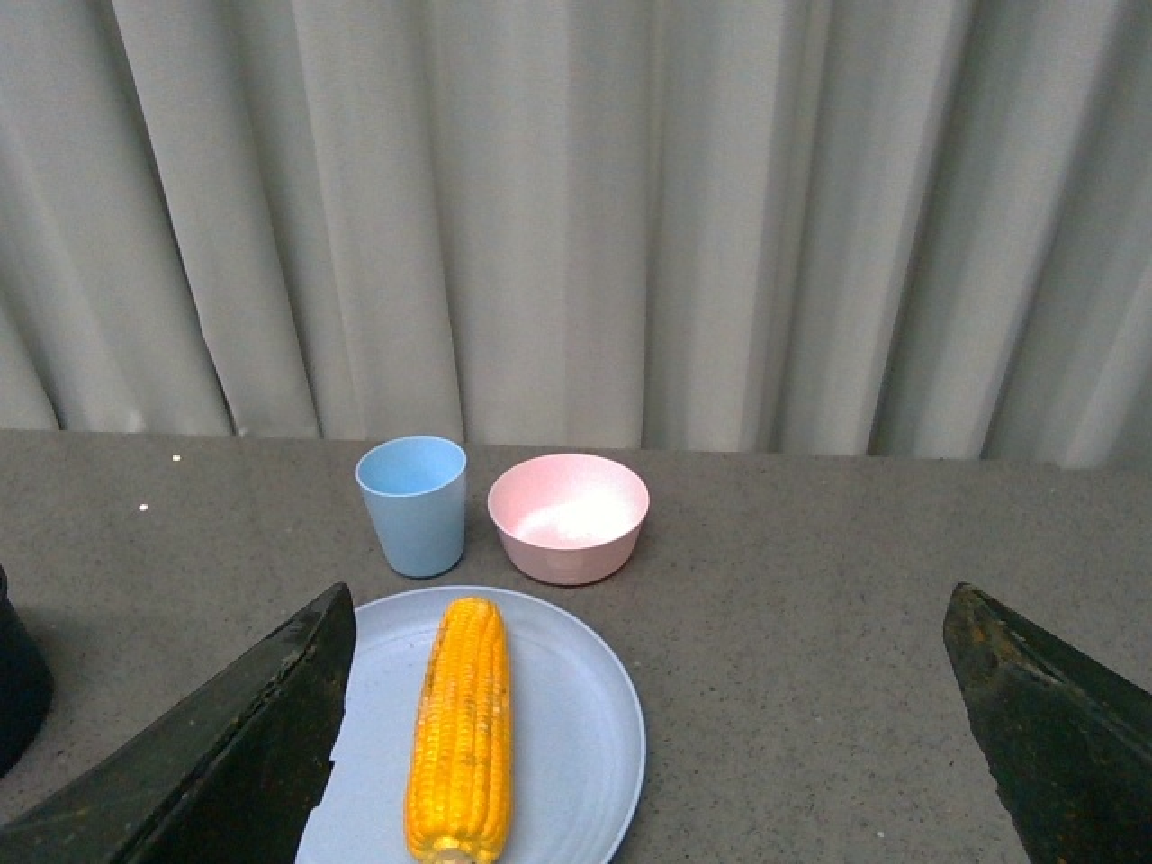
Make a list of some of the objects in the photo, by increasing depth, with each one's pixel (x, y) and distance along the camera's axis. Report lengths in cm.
yellow corn cob: [458, 798]; 32.6 cm
light blue plate: [578, 729]; 40.4 cm
black round object: [26, 679]; 41.4 cm
blue cup: [413, 490]; 54.0 cm
pink bowl: [569, 519]; 57.8 cm
gray curtain: [895, 227]; 57.9 cm

